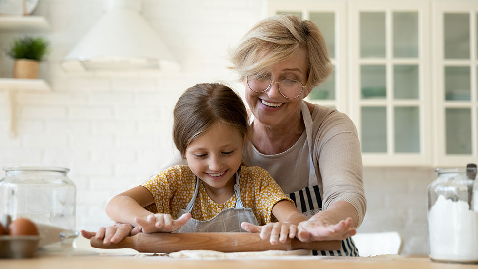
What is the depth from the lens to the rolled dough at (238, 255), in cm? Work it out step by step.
Opposite edges: (168, 255), (311, 254)
True size across the line of sight ≈ 29.4 cm
Size in the image = √((311 - 168)² + (255 - 254)²) = 143 px
Focal length ≈ 520 px
Distance from the camera = focal length × true size / size in the image = 520 × 29.4 / 143 = 106.9 cm
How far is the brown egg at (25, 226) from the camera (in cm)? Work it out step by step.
Opposite edges: (8, 228), (37, 228)
True size across the line of sight ≈ 4.9 cm
Size in the image = 37 - 8 = 29 px
Distance from the camera = focal length × true size / size in the image = 520 × 4.9 / 29 = 87.9 cm
